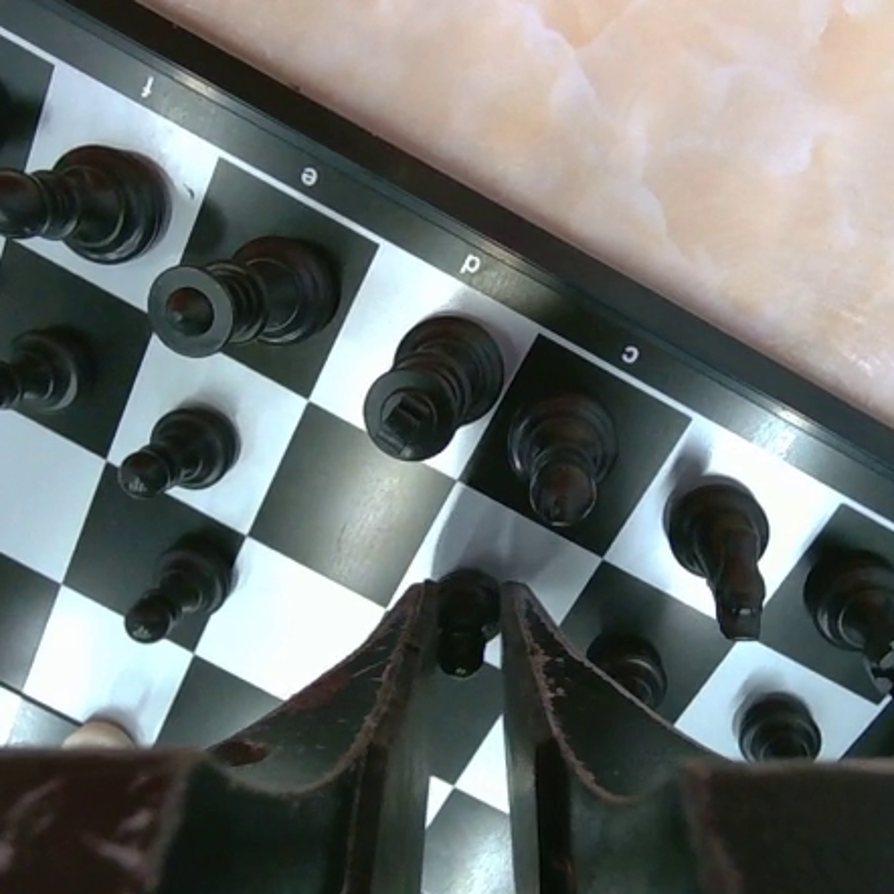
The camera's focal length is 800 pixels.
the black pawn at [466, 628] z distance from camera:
14.6 cm
